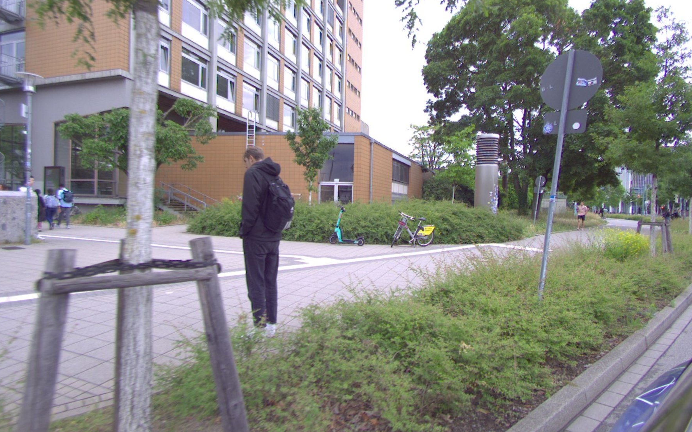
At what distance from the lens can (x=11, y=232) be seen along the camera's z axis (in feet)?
31.9

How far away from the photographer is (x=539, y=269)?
5586mm

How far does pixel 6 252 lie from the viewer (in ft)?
27.2

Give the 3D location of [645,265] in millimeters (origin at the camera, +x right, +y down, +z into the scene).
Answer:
(4951, 775, 6481)

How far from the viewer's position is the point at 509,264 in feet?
19.1

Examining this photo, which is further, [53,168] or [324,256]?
[53,168]

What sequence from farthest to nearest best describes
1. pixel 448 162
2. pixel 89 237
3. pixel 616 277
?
pixel 448 162, pixel 89 237, pixel 616 277

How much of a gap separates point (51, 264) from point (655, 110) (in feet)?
44.6

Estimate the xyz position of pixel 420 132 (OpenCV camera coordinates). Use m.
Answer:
(13.39, -14.41, 69.19)

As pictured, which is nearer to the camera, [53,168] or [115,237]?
[115,237]

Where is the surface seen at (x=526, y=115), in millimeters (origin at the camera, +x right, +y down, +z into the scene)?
(17079, -9150, 36591)

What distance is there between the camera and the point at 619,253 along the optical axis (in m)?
7.37

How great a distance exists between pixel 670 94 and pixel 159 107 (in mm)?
11508

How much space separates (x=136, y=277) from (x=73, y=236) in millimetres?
9147

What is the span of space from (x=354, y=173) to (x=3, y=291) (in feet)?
55.7

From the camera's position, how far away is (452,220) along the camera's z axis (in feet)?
45.5

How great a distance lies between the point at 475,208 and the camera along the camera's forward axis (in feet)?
50.1

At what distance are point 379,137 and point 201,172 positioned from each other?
38.4 feet

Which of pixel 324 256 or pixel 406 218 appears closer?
pixel 324 256

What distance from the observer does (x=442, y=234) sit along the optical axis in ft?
45.3

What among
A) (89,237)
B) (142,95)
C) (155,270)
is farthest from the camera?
(89,237)

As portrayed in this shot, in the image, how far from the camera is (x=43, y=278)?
6068mm

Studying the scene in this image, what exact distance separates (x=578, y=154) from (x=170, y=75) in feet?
102
